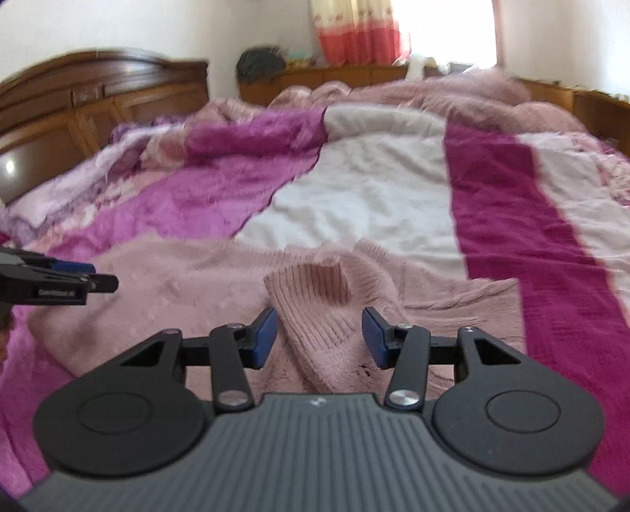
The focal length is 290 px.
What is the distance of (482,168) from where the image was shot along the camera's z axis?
0.451 m

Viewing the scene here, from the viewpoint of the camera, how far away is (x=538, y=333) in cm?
18.3

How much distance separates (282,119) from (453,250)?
58.6cm

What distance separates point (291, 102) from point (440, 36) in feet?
6.411

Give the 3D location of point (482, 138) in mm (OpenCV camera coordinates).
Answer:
(330, -209, 500)

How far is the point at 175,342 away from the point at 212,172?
2.152 ft

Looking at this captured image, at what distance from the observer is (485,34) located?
182.1 cm

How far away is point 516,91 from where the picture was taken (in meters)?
0.770

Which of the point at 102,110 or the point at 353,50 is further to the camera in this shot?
the point at 353,50

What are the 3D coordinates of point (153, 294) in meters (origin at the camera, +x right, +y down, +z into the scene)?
(-0.171, 0.054, 0.264)

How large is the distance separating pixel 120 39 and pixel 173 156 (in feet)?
3.989

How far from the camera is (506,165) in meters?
0.439

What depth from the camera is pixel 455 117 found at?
61.4cm

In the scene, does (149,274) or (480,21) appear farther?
(480,21)

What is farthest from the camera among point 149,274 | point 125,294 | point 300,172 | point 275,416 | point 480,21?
point 480,21

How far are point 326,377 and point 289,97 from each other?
48.55 inches

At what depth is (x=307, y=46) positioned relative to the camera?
230.6 cm

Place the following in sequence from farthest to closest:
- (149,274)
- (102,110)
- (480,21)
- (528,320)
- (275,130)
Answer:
(480,21) > (102,110) > (275,130) > (149,274) > (528,320)

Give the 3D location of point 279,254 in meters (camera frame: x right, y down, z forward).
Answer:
(-0.044, 0.014, 0.319)

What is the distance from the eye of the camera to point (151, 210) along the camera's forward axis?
49.4 centimetres

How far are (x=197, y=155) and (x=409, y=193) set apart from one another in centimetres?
57.2

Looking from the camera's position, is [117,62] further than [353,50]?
No

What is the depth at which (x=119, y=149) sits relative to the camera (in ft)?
2.527
